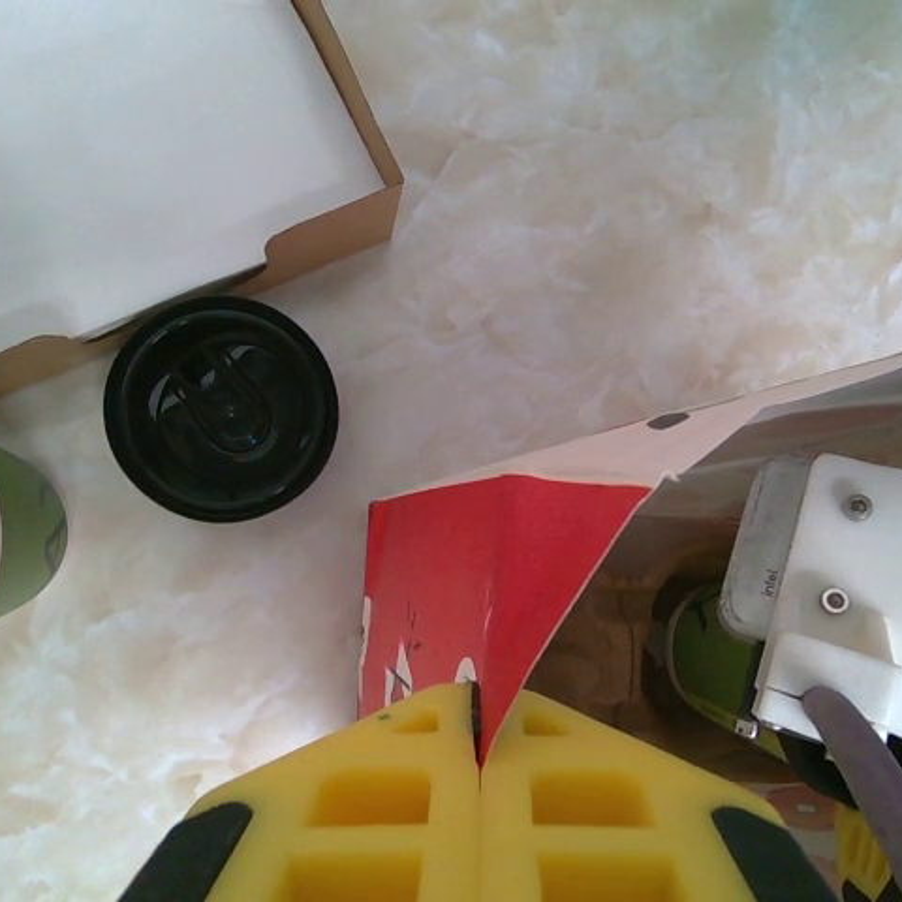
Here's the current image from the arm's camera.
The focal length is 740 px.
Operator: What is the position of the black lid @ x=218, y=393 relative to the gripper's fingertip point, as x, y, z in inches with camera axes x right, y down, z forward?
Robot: (-4.2, -2.4, 8.4)
